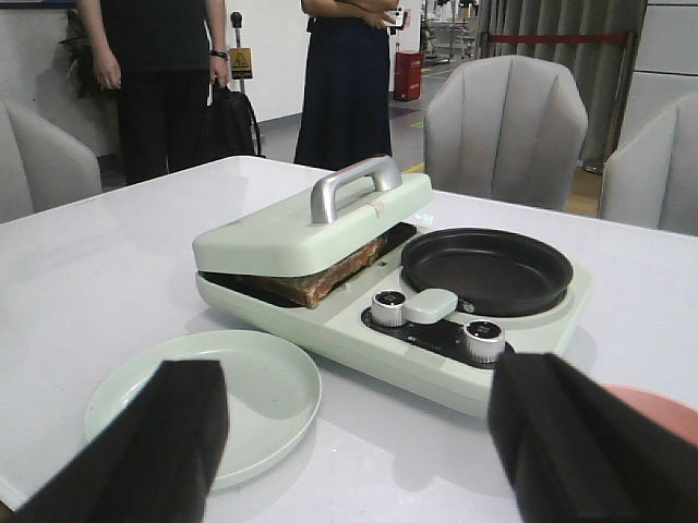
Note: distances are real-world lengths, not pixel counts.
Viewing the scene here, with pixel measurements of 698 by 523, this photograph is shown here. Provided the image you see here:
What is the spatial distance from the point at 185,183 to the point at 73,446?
0.677 meters

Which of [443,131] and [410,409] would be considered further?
[443,131]

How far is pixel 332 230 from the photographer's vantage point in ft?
1.542

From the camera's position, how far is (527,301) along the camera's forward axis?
46.2 cm

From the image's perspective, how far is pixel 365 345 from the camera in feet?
1.433

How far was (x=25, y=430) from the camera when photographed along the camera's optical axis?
1.423 ft

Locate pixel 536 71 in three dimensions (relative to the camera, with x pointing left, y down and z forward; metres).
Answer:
(-0.588, -0.550, 1.675)

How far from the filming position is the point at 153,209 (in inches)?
35.34

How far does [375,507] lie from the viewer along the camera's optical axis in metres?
0.361

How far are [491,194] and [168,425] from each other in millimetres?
1819

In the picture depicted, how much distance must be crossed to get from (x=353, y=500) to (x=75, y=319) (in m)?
0.383

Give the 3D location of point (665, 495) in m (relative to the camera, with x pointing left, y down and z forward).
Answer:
(-0.039, 0.030, 0.065)

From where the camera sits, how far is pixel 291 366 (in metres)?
0.485

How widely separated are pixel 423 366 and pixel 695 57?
2969 millimetres

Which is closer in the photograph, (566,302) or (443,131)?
(566,302)

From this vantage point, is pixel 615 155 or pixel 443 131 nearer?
pixel 615 155

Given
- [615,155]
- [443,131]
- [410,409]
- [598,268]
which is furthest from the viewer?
[443,131]

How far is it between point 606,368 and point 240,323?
1.193 feet

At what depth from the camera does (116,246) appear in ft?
2.495

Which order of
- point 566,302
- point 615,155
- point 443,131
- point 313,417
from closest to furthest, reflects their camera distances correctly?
point 313,417 → point 566,302 → point 615,155 → point 443,131

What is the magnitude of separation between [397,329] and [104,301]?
0.367 meters

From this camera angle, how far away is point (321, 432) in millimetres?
424

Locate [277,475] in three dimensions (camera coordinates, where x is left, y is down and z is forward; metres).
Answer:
(0.049, 0.161, 0.384)
